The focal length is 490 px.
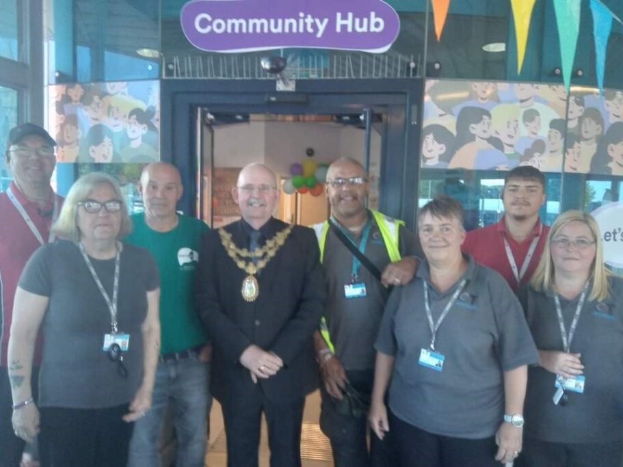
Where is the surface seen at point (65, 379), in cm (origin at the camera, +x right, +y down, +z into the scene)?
(-87, 52, 171)

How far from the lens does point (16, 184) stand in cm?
212

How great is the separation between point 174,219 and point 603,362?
189cm

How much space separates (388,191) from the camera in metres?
3.43

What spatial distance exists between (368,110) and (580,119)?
144 cm

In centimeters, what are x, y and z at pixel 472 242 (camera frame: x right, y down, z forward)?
(79, 4, 243)

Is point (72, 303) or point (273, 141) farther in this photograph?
point (273, 141)

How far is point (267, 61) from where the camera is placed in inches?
128

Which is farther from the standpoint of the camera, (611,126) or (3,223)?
(611,126)

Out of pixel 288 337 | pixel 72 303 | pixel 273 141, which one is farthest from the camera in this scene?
pixel 273 141

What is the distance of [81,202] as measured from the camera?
5.75 feet

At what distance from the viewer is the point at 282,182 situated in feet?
27.5

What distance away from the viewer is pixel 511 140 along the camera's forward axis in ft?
11.0

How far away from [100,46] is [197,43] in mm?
1183

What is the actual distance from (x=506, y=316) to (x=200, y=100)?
100.0 inches

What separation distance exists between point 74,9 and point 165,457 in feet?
10.3

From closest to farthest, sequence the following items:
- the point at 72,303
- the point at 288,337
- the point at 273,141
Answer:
the point at 72,303 < the point at 288,337 < the point at 273,141

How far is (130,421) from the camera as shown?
1.92 meters

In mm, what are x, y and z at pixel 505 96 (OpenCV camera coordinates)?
(1323, -940, 3383)

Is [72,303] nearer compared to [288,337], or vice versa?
[72,303]

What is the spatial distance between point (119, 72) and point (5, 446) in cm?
248

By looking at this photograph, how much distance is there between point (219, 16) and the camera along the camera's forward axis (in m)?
2.77

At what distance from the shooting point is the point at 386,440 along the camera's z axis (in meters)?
2.22
